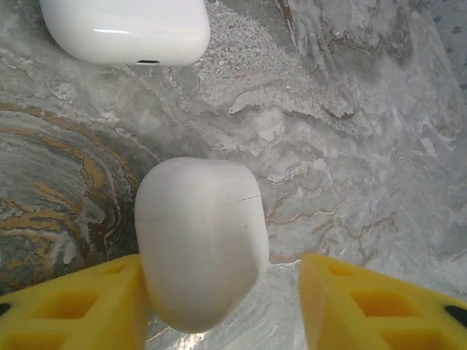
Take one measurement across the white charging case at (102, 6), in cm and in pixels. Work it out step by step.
Physical span ≈ 5.5 cm
Opposite edges: (41, 6), (204, 6)
Span in the image = 204 − 41 = 163 px
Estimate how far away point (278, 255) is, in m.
0.145
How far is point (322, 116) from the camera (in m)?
0.199
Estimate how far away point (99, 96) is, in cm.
10.9
